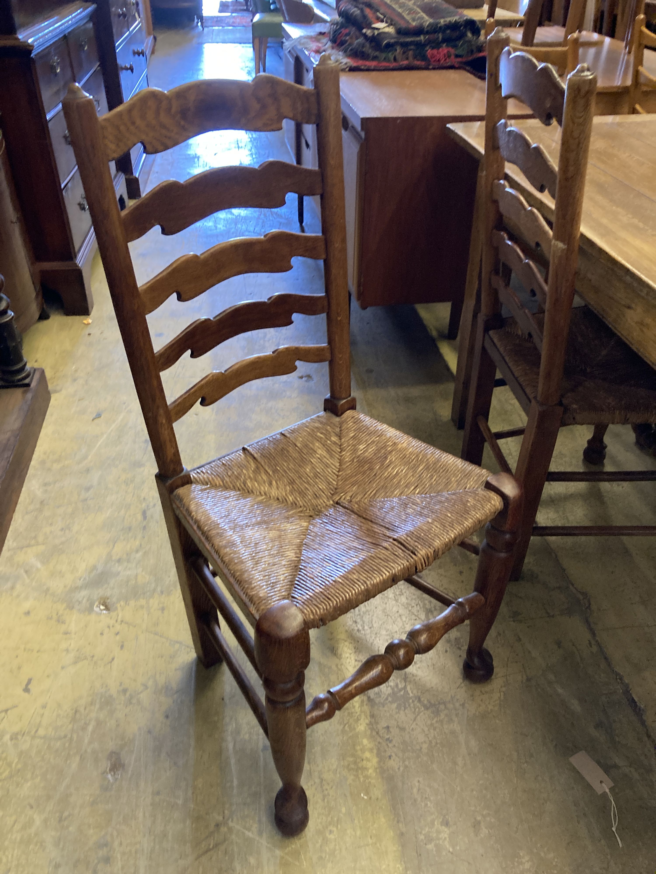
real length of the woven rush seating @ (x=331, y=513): 0.4 metres
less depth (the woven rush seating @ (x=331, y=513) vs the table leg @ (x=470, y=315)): the woven rush seating
